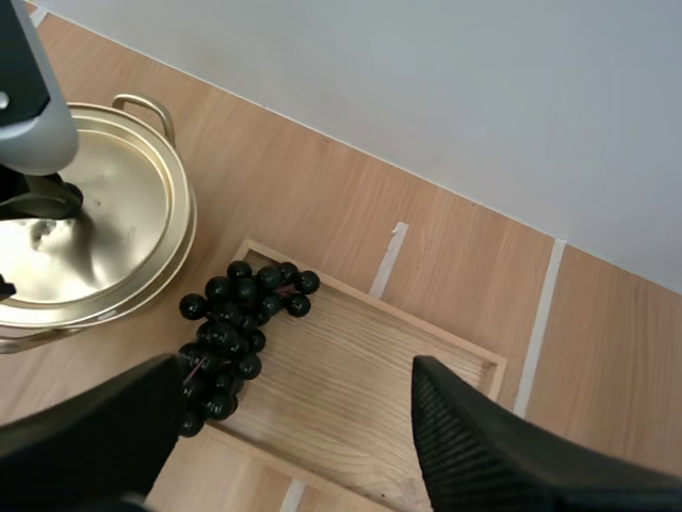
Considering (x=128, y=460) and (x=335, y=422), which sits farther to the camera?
(x=335, y=422)

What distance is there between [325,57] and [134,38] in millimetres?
231

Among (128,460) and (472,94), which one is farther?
(472,94)

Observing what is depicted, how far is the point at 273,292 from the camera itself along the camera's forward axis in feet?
1.124

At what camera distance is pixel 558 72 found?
0.910ft

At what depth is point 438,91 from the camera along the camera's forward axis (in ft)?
1.094

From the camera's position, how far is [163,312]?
36.8 cm

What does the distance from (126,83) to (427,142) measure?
0.323 meters

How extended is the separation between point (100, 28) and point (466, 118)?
398 millimetres

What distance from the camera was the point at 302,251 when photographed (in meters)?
0.403

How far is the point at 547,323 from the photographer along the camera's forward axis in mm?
412

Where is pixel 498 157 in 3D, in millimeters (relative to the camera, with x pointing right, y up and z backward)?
(140, 93, -373)

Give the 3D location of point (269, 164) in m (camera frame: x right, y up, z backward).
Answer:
(-0.077, 0.099, -0.427)

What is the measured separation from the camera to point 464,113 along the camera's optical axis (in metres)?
0.344

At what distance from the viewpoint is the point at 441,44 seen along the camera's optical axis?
0.295 m

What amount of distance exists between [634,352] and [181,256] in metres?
0.440

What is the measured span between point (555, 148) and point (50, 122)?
1.120 ft

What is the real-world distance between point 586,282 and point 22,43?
478 millimetres

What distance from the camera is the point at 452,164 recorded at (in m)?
0.408

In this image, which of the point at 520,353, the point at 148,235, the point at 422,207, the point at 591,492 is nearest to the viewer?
the point at 591,492

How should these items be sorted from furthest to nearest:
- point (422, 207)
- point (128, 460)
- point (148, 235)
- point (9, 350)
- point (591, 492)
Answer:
point (422, 207)
point (148, 235)
point (9, 350)
point (128, 460)
point (591, 492)

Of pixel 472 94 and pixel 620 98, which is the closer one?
pixel 620 98

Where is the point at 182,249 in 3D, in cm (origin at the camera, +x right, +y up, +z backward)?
(-12.3, 0.9, -31.6)
